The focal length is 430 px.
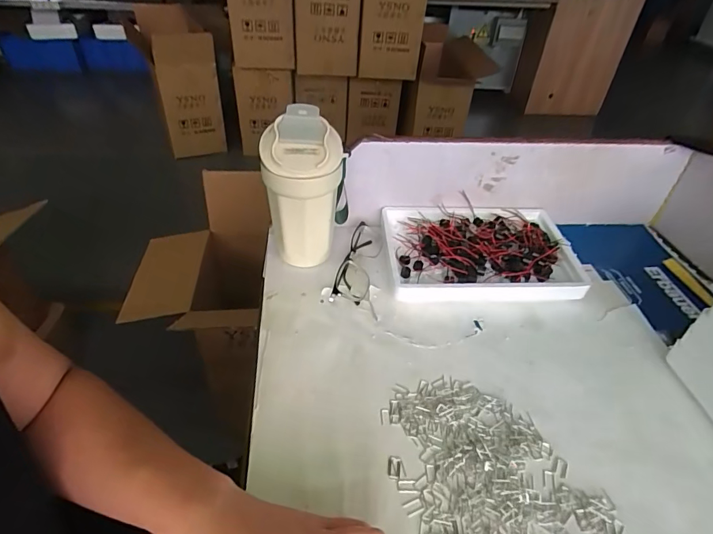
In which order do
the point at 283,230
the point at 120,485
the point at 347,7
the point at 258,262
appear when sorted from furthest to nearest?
the point at 347,7, the point at 258,262, the point at 283,230, the point at 120,485

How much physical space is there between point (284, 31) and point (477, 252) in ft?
5.634

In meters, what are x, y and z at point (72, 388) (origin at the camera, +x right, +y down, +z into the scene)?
(-0.240, 0.103, 0.360)

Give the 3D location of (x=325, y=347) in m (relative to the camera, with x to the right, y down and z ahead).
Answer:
(-0.033, 0.086, 0.450)

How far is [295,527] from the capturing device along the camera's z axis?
11.14 inches

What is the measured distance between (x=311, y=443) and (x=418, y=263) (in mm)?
249

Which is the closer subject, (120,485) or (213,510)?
(213,510)

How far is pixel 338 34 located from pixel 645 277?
1846 millimetres

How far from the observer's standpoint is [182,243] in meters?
1.025

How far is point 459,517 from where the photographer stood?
0.329 m

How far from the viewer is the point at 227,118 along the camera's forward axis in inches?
92.90

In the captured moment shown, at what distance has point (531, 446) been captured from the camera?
37.4 centimetres

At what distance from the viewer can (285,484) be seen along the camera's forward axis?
1.119 feet

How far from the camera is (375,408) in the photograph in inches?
15.55

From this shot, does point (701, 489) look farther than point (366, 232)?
No

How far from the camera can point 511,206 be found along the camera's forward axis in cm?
61.3

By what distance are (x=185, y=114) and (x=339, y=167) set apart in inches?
77.34

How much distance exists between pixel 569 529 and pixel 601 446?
86 mm

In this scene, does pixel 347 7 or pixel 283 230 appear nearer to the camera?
pixel 283 230

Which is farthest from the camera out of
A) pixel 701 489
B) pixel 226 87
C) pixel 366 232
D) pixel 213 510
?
pixel 226 87

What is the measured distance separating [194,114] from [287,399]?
2.058 m

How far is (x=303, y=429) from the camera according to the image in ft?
1.239

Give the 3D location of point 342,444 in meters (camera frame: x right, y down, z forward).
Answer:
(-0.012, 0.154, 0.369)
